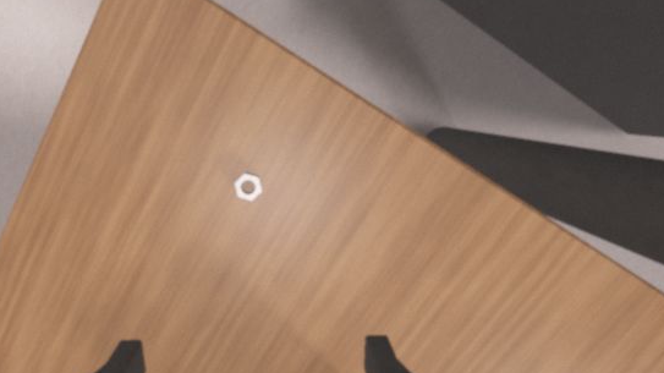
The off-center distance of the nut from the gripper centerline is 0.9 centimetres left.
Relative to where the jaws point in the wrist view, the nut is 4.3 centimetres up.
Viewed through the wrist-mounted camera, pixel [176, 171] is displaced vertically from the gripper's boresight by 5.4 centimetres up.
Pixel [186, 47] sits 15.5 centimetres from the gripper's fingertips.
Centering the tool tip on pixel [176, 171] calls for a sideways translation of 4.7 centimetres left.
